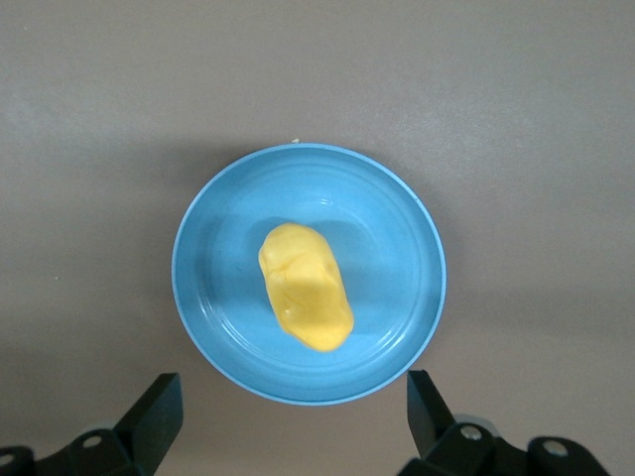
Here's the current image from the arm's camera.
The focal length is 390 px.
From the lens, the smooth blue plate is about 276 mm away.
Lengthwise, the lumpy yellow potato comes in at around 89 mm.
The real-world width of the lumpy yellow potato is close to 48 mm.
